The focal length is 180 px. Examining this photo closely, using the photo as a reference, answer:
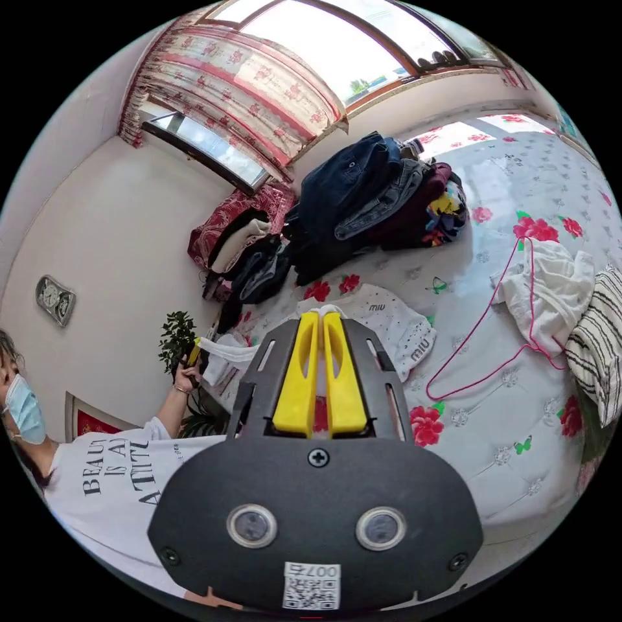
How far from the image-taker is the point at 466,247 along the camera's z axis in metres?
0.421

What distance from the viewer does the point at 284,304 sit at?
1.043 meters

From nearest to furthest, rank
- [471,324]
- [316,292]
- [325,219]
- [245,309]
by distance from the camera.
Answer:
1. [471,324]
2. [325,219]
3. [316,292]
4. [245,309]

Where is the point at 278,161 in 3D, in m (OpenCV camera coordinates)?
(-0.357, -1.666, 1.503)

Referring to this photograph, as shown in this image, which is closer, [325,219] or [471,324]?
[471,324]

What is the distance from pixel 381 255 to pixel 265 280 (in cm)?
68.9

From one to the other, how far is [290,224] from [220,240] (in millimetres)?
472

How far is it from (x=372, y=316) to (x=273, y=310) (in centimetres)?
68.9

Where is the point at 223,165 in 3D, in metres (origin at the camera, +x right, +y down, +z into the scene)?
(-0.912, -1.574, 1.367)

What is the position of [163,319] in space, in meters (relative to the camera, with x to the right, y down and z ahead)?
(-1.494, 0.015, 1.483)

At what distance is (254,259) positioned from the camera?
0.996m

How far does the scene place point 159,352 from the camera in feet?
4.628

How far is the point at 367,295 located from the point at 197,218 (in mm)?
2219

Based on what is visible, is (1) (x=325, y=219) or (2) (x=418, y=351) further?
(1) (x=325, y=219)

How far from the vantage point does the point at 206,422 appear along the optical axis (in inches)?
58.77

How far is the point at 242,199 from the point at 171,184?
1.040 meters

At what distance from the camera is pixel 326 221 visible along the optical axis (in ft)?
1.947

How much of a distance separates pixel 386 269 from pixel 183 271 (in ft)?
6.524

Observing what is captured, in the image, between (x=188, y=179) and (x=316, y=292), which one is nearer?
(x=316, y=292)

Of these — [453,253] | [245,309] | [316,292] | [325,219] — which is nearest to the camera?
[453,253]

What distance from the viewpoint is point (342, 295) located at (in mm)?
731

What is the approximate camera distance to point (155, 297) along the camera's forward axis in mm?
1428

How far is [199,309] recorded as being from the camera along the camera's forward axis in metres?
1.794
